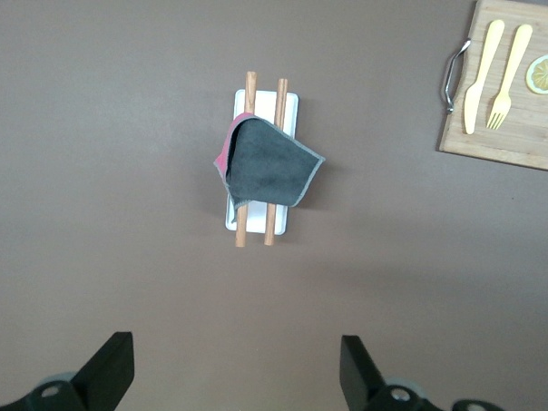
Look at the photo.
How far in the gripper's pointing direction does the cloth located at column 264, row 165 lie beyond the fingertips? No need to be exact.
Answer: 33 centimeters.
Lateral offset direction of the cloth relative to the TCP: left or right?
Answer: Right.
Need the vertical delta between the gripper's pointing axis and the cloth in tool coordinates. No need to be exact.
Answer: 11 centimeters up.
